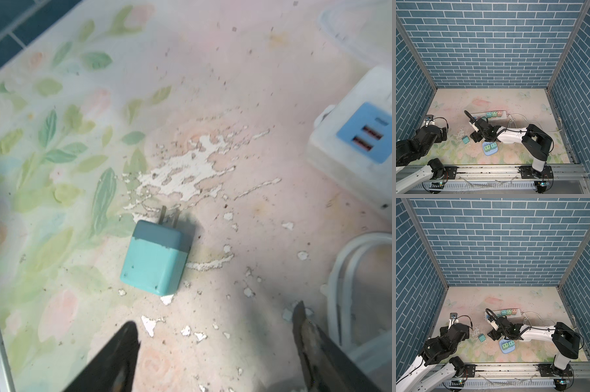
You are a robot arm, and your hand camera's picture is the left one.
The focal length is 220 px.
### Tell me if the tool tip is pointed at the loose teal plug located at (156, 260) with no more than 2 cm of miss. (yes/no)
No.

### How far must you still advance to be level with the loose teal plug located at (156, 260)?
0.063 m.

